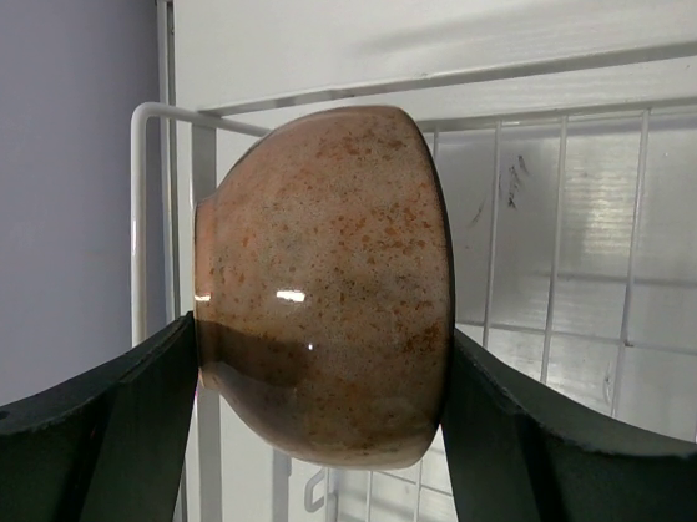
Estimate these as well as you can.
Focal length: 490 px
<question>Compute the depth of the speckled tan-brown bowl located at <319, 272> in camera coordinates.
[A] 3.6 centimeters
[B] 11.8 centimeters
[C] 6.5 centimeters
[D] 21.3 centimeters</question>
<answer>[B] 11.8 centimeters</answer>
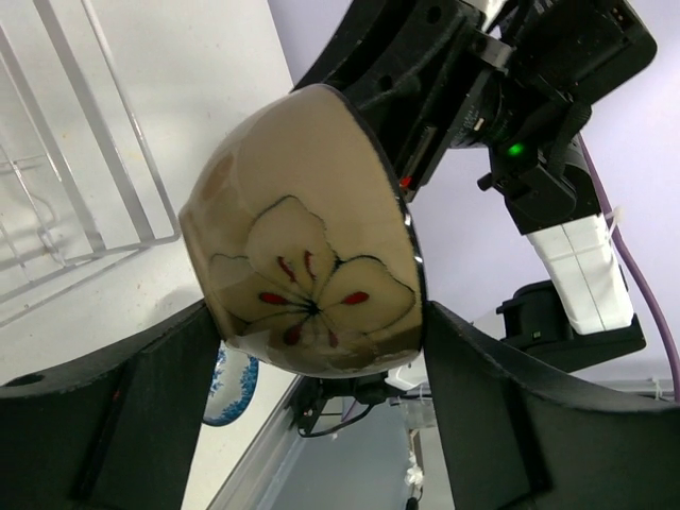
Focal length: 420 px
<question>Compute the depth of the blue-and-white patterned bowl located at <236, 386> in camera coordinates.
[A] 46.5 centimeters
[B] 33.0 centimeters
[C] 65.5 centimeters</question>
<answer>[A] 46.5 centimeters</answer>
